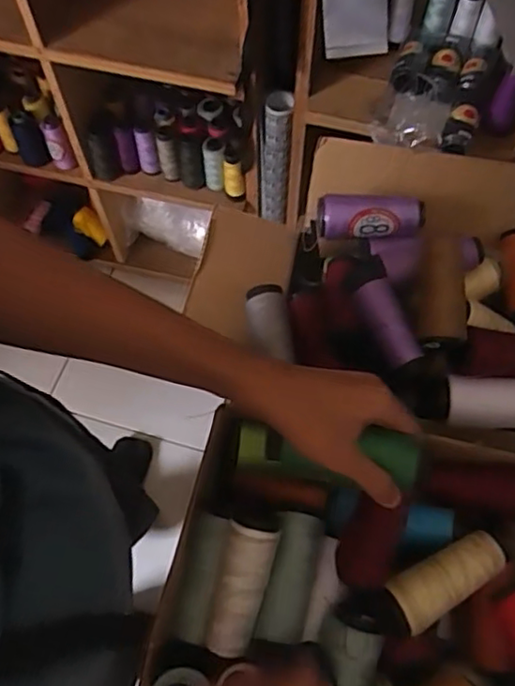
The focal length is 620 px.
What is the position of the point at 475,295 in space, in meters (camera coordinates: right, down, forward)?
(0.240, -0.053, 0.670)

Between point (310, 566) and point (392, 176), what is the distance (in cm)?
45.8

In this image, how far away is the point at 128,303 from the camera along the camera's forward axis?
1.282 feet

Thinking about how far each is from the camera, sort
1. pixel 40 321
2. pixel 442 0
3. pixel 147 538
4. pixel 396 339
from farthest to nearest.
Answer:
1. pixel 147 538
2. pixel 442 0
3. pixel 396 339
4. pixel 40 321

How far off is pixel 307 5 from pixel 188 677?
31.07 inches

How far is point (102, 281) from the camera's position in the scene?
38.3 cm

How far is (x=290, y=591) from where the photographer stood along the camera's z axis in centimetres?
51.4

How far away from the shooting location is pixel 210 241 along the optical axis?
744 mm

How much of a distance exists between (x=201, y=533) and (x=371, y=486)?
0.608ft

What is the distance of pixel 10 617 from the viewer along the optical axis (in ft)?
1.07

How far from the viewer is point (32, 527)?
35.7cm

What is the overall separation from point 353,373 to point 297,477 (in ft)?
0.58

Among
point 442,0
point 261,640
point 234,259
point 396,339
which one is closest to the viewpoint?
point 261,640

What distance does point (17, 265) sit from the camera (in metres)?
0.36

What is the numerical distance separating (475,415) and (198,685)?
1.174 ft

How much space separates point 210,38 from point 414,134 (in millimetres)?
375

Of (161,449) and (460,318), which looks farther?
(161,449)

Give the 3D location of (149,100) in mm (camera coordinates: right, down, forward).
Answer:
(-218, -493, 1243)

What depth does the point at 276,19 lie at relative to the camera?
2.864 feet

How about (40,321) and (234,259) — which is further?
(234,259)

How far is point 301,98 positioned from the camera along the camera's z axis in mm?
941

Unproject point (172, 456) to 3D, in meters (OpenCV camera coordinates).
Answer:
(-0.185, 0.246, 1.365)

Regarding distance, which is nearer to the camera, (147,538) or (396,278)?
(396,278)
